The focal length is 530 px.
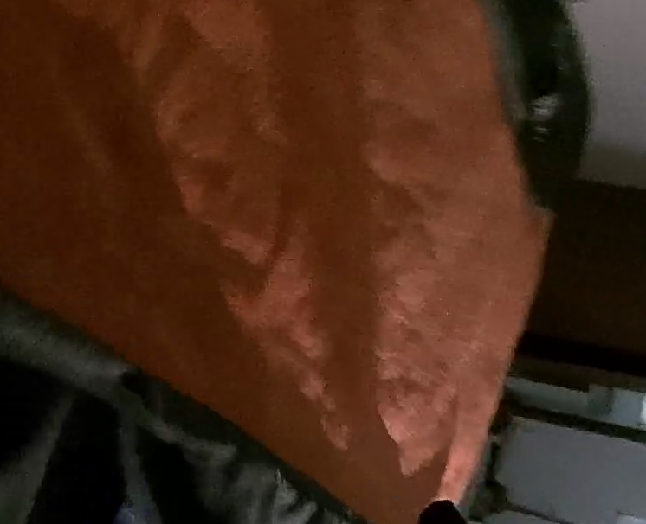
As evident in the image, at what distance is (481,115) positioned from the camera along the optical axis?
559mm

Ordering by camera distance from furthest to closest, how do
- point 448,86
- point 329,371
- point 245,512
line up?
point 448,86 > point 329,371 > point 245,512

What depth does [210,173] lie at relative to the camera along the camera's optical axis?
0.763 ft

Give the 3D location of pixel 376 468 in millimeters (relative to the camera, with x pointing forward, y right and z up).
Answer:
(413, 46, -168)

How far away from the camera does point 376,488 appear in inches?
16.56

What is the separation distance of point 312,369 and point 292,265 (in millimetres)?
70

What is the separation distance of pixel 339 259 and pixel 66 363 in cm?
19.3

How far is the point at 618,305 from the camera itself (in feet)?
4.07

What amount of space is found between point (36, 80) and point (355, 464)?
33.6 cm

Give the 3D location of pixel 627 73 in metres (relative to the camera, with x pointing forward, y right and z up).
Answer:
(1.145, 0.775, 0.515)

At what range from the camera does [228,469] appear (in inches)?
9.89

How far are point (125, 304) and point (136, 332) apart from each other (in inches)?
0.50

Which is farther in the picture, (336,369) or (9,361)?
(336,369)

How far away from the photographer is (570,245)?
1.39m

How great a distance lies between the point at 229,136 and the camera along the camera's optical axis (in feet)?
0.79

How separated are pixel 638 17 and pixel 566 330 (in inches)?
32.15

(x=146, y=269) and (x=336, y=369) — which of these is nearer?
(x=146, y=269)

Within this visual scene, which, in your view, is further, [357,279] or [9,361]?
[357,279]

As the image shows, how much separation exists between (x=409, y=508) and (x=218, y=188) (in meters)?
0.41

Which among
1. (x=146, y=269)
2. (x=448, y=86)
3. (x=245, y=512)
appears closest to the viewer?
(x=146, y=269)

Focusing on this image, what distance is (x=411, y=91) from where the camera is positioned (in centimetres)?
40.3

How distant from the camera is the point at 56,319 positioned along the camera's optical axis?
6.68 inches

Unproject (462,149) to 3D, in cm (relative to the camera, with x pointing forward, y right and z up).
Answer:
(50.7, 13.7, 11.4)
